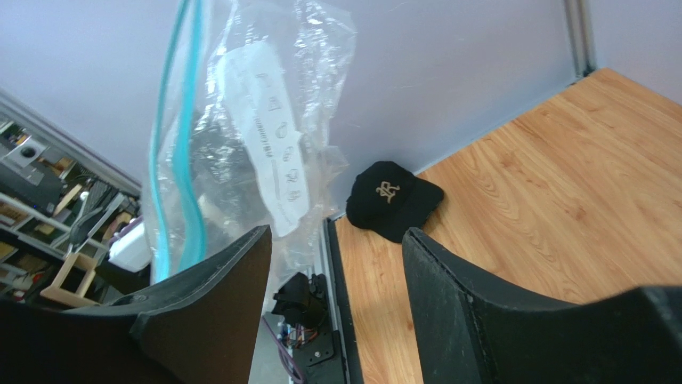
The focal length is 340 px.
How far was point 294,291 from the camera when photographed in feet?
2.178

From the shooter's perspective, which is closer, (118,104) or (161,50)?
(161,50)

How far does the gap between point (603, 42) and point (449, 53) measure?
12.14 inches

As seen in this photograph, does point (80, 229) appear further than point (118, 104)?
Yes

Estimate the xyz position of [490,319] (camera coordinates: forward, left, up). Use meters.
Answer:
(0.061, -0.027, -0.023)

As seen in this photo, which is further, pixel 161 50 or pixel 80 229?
pixel 80 229

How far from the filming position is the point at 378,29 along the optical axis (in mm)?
682

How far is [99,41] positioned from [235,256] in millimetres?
725

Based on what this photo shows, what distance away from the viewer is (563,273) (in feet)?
1.784

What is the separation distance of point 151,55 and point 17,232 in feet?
12.717

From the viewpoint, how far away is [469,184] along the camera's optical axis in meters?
0.753

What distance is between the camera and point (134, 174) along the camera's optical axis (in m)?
0.812

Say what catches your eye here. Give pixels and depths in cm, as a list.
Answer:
- black cap (392, 197): 77.1 cm

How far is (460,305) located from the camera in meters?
0.076

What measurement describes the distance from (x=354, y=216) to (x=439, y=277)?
28.51 inches

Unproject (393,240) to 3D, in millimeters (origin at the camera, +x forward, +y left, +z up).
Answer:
(769, -127, -111)

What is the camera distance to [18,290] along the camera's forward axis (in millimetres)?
3548

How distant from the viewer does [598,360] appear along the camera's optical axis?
0.040m
